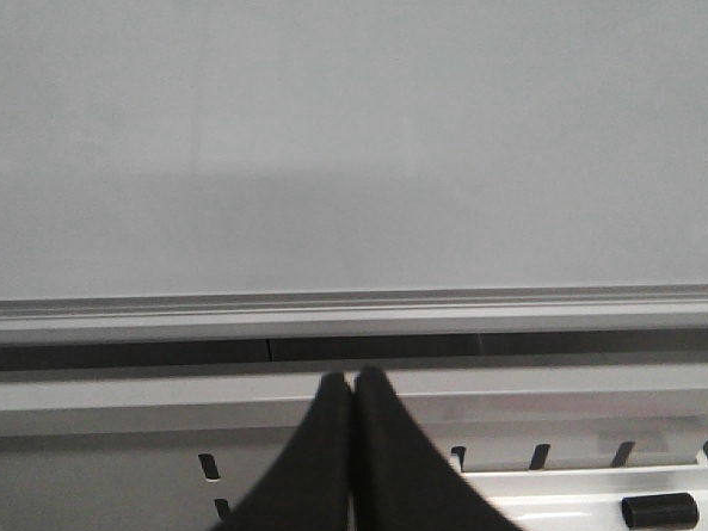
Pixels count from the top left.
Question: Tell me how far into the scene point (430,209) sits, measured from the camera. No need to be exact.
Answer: About 10 in

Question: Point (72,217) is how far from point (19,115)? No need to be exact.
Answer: About 2 in

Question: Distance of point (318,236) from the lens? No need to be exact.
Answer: About 10 in

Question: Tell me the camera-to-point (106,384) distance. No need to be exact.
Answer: About 10 in

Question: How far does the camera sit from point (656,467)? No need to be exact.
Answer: About 12 in

